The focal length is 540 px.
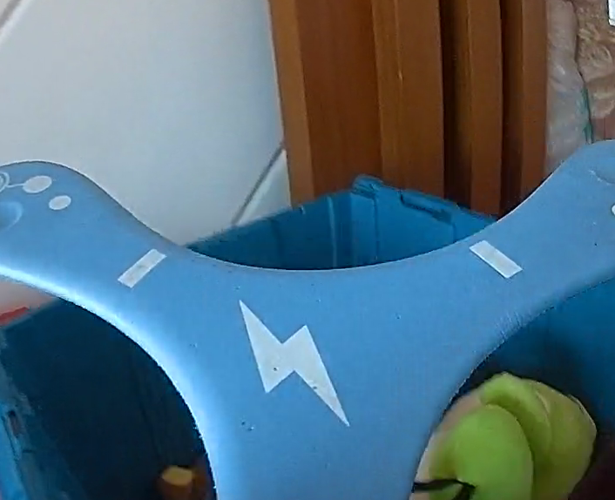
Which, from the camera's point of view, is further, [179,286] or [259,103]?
[259,103]

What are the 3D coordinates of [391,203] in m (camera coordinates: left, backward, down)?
(-0.079, -0.507, -0.046)

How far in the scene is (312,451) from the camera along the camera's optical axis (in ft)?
0.32

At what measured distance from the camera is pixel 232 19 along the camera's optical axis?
660mm

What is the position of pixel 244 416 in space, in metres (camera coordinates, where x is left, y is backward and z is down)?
(0.013, -0.102, 0.033)

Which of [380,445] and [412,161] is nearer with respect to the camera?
[380,445]

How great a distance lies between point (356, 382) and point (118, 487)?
1.372 feet

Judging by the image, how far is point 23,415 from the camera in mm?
248

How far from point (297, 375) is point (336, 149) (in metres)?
0.59

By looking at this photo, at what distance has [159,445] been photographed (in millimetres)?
460

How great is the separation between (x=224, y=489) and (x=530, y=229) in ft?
0.32

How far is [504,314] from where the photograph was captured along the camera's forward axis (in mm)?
114

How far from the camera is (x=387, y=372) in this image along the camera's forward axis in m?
0.11

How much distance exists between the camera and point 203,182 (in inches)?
27.67

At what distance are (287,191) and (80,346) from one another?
0.44 metres

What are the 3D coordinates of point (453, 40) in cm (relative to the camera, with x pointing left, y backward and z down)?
(-20.3, -71.0, -30.8)

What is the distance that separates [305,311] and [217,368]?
0.077ft

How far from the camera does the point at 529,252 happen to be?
4.96 inches

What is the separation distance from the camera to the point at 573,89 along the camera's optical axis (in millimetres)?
901

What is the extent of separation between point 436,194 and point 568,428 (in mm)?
470

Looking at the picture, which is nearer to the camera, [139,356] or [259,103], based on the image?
[139,356]

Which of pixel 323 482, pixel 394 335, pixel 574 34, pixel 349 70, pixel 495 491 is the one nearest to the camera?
pixel 323 482

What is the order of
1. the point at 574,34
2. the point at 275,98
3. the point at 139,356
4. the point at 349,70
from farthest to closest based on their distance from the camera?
the point at 574,34 → the point at 275,98 → the point at 349,70 → the point at 139,356
